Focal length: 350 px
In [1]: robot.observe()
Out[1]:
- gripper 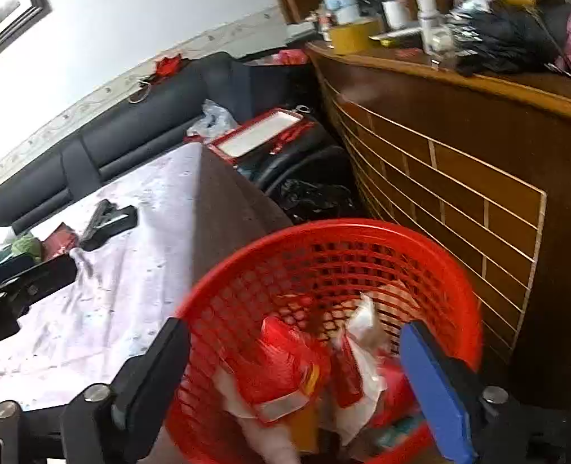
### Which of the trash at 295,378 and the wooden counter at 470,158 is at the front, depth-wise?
The trash.

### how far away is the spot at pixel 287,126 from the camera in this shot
Approx. 112.3 centimeters.

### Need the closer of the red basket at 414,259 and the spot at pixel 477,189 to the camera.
The red basket at 414,259.

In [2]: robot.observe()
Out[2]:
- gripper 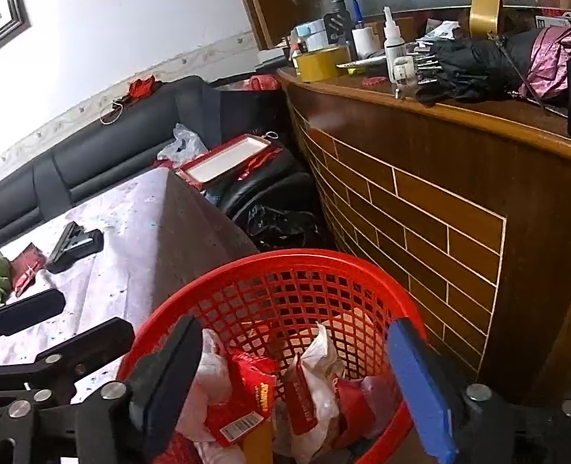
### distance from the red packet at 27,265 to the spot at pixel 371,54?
Approx. 72.9 centimeters.

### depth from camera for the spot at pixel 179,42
Approx. 149.3 centimeters.

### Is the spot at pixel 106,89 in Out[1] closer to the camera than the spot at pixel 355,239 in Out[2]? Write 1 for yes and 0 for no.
0

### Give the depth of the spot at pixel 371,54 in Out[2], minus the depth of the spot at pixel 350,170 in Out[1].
-51.9 centimeters.

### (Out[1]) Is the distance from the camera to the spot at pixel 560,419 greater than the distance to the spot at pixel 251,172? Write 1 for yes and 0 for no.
0

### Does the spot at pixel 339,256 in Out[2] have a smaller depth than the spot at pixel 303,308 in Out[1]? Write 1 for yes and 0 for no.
1

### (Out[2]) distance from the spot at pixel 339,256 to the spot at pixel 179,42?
Approx. 167.0 centimeters.

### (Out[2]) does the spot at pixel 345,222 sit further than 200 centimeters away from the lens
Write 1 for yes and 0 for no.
0

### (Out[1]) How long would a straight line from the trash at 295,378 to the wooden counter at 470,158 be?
Approx. 34.5 centimeters.

